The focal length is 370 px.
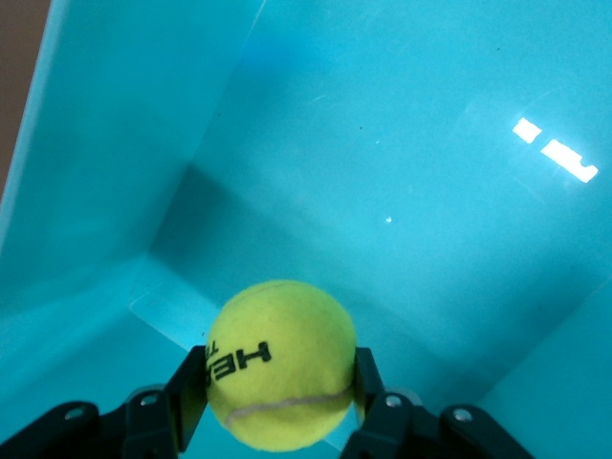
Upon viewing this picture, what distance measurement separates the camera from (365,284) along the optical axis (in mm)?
213

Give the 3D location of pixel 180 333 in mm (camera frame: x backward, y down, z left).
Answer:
(-250, 69, 87)

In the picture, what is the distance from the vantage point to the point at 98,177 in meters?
0.152

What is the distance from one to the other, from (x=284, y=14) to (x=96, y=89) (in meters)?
0.099

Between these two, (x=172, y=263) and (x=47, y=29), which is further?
(x=172, y=263)

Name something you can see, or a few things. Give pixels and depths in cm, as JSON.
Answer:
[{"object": "tennis ball", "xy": [282, 363], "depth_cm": 12.6}]

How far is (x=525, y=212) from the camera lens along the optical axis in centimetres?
18.4

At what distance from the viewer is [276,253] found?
0.218 metres

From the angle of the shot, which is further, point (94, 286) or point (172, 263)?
point (172, 263)

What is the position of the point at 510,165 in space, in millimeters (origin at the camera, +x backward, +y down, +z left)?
(-179, -32, -98)

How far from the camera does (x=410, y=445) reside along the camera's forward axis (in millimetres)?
102

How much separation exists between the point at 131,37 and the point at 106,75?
1.5cm

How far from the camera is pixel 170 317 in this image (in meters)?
0.248

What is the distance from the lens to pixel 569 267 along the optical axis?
7.37 inches

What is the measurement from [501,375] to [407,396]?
0.420 ft

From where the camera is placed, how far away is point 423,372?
8.77 inches

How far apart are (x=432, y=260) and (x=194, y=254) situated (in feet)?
0.462
